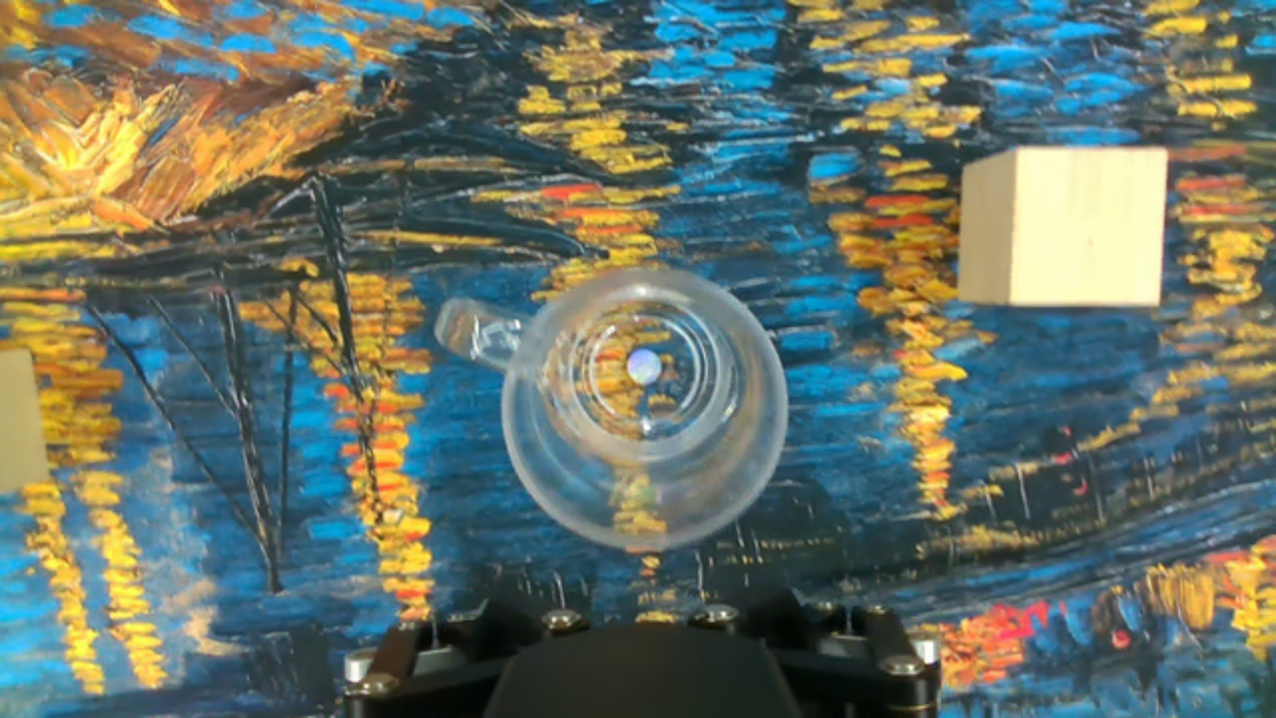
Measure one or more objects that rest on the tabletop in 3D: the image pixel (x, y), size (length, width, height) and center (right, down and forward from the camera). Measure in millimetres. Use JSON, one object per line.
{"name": "light wooden block", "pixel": [1041, 226], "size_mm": [63, 59, 58], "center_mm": [172, -52, 377]}

